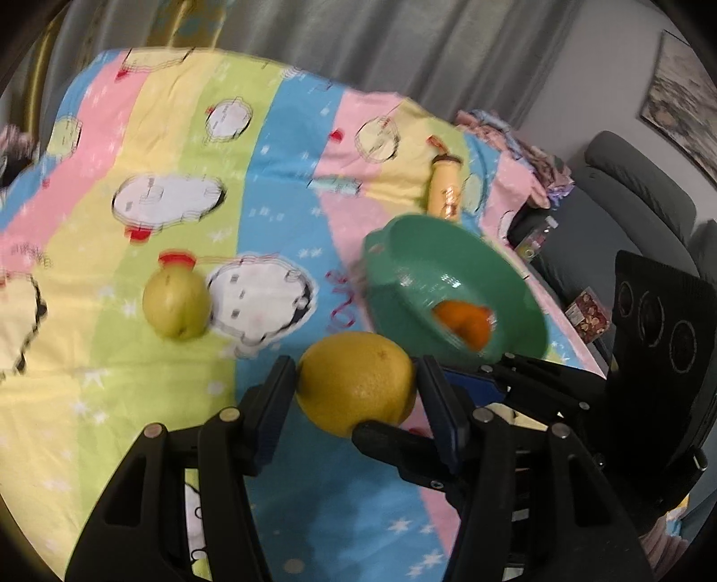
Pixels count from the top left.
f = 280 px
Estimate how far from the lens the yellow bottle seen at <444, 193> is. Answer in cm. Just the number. 50.4
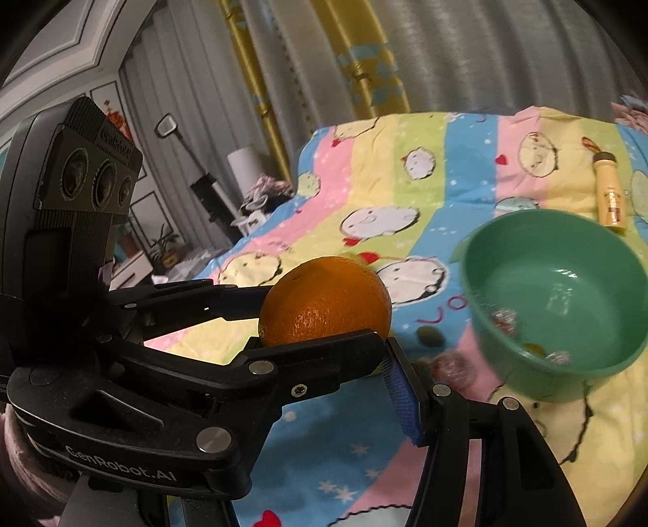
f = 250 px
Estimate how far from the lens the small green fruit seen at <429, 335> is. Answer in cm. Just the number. 21.5
